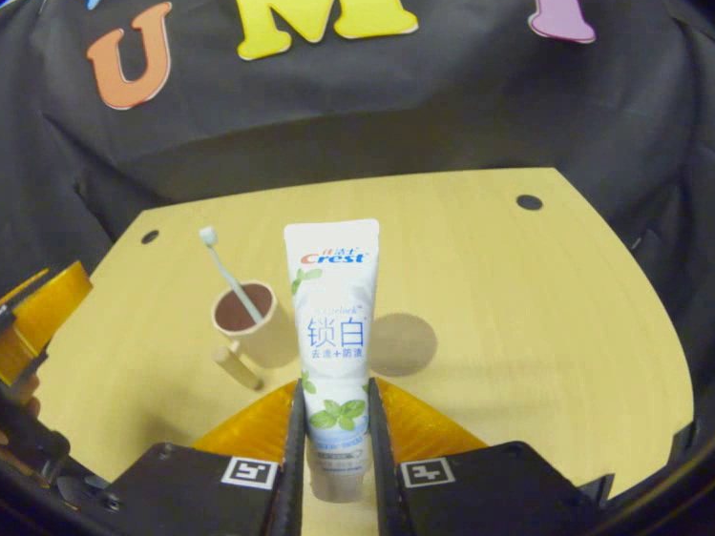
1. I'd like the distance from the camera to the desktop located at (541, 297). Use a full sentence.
The desktop located at (541, 297) sits 368 mm from the camera.
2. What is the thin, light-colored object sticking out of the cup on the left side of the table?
A toothbrush
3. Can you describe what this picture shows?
A gripper holds up a white tube with green leaves printed on it above a light wooden table, with a cup behind it and colorful letters on a dark cloth backdrop.
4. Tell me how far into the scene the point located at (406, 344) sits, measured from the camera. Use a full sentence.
The depth of the point located at (406, 344) is 361 mm.
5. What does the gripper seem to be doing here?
It seems to be picking up or moving a tube of toothpaste.
